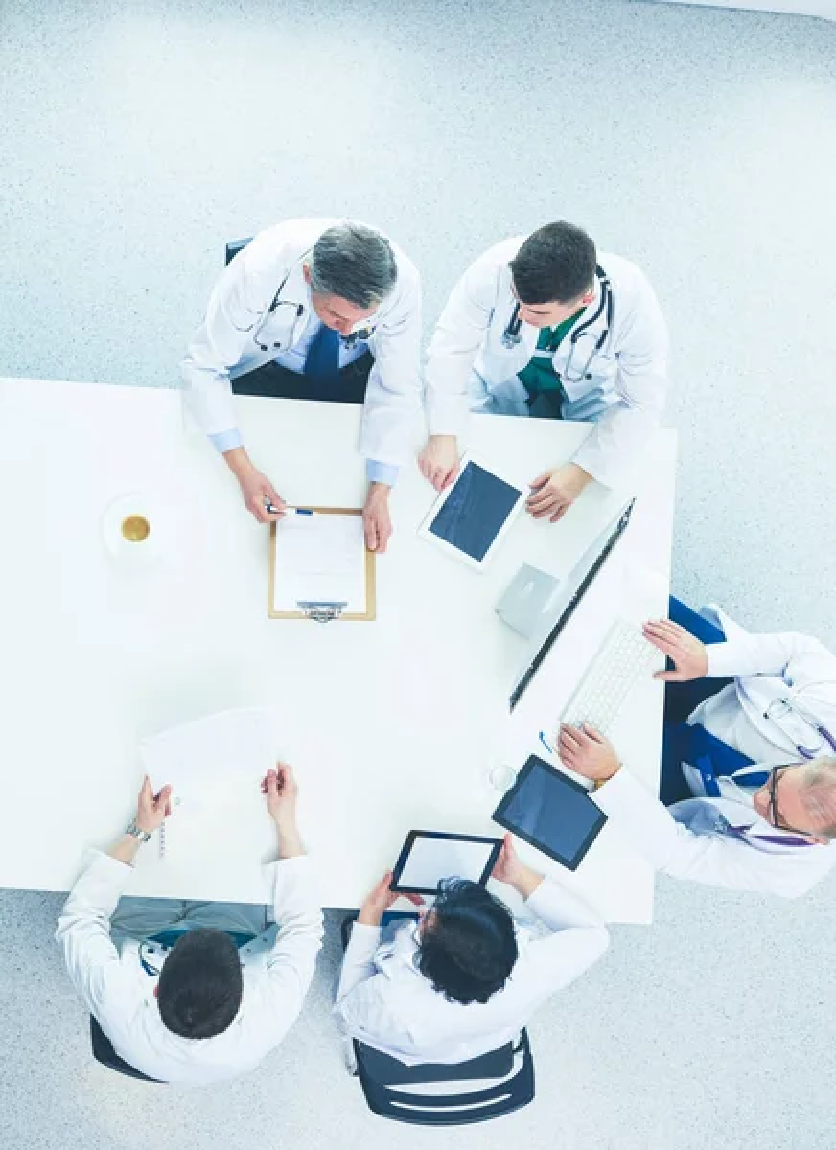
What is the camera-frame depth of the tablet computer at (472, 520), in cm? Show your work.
Edges: (497, 474), (449, 552)
Physical size parallel to the image plane ≈ 17.6 cm
Apparent size = √((497 - 449)² + (552 - 474)²) = 92 px
Focal length ≈ 960 px
Distance = focal length · physical size / apparent size = 960 · 17.6 / 92 = 183.7 cm
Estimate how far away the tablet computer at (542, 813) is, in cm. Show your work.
Edges: (510, 788), (594, 841)
Physical size parallel to the image plane ≈ 18.7 cm
Apparent size = √((594 - 510)² + (841 - 788)²) = 99 px
Distance = focal length · physical size / apparent size = 960 · 18.7 / 99 = 181.3 cm
